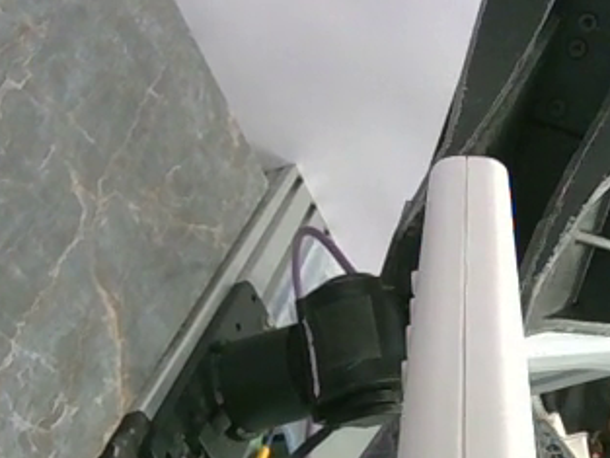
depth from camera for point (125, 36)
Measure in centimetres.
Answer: approx. 62.8 cm
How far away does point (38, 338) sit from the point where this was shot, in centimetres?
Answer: approx. 44.9 cm
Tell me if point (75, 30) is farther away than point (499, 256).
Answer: yes
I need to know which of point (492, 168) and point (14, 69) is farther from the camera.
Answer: point (14, 69)
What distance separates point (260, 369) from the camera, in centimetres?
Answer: approx. 54.0 cm
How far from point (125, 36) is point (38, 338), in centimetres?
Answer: approx. 25.8 cm
